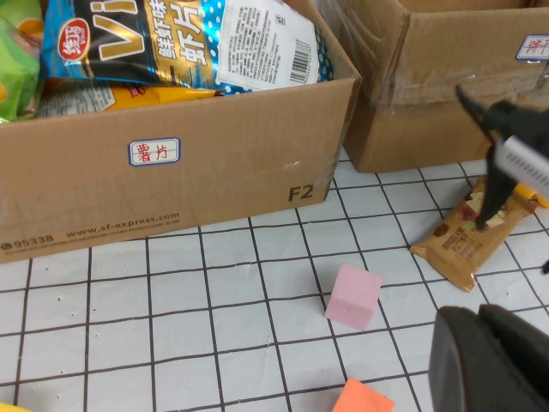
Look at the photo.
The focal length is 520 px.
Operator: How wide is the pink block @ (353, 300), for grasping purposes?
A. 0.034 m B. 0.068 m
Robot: A
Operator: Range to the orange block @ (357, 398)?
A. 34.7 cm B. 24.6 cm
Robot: A
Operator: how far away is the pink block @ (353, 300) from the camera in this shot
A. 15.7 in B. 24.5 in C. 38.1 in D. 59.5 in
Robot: A
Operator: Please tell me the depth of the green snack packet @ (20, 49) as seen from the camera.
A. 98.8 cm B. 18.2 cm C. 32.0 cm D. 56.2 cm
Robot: C
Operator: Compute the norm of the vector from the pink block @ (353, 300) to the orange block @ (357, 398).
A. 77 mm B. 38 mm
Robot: A
